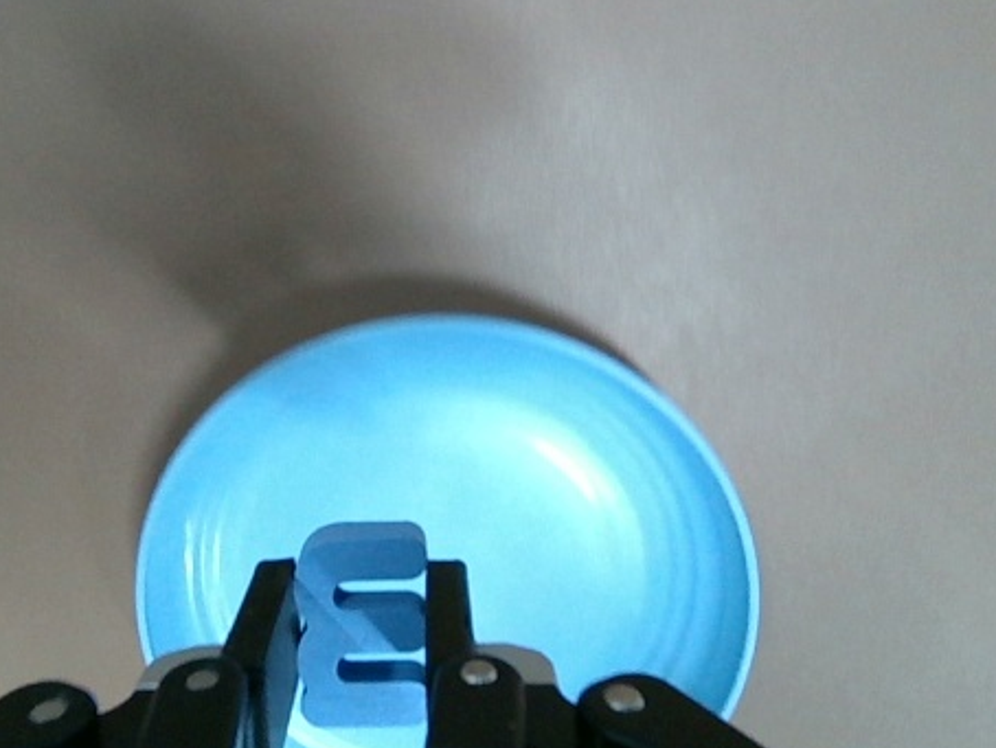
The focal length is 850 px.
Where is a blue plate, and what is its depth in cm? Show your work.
Pixel: (547, 470)
Opposite edges: (166, 473), (749, 529)
Size in pixels = sqrt((749 - 166)**2 + (529 - 473)**2) = 586 px
Physical size ~ 17.7 cm
Distance = focal length * physical size / size in pixels = 850 * 17.7 / 586 = 25.7 cm
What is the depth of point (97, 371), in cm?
28.0
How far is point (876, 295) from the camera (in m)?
0.266
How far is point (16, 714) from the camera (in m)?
0.107
